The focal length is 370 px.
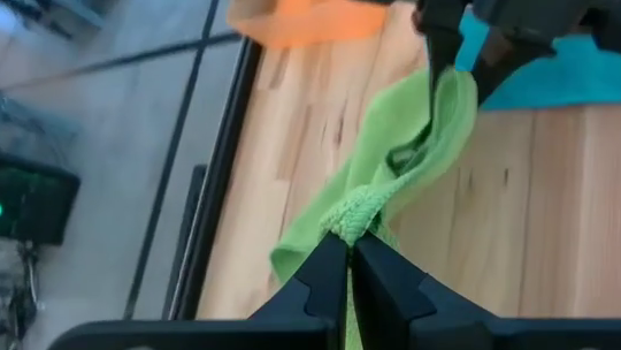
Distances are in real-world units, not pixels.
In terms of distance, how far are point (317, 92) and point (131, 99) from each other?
231.7 cm

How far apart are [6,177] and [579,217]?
268.1cm

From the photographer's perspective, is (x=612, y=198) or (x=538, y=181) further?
(x=538, y=181)

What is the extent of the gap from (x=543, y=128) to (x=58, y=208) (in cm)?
268.4

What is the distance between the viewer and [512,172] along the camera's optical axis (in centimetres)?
29.2

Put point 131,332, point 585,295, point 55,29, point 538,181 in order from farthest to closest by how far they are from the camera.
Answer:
point 55,29 → point 538,181 → point 585,295 → point 131,332

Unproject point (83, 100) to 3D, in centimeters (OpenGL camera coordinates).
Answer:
(-169.7, 55.4, -277.4)

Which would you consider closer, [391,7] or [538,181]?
[538,181]

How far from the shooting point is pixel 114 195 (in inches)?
85.34

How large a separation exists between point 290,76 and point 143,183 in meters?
1.83

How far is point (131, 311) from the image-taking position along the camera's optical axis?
1784mm

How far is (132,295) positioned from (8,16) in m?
4.20

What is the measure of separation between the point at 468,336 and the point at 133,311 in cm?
204.1

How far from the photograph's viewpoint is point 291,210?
397mm

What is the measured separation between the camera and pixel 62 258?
2.27 metres

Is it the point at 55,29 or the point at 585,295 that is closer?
the point at 585,295

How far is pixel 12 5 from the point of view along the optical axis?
120.75 inches

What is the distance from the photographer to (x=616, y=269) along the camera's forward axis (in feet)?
0.79

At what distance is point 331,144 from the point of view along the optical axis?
393 millimetres

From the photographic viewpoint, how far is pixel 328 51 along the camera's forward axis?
435 millimetres

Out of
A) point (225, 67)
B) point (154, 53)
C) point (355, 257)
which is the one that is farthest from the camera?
point (154, 53)

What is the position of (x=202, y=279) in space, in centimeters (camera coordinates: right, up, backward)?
(-12.7, -12.2, -43.5)

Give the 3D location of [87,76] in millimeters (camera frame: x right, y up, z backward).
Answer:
(-1710, 755, -2854)
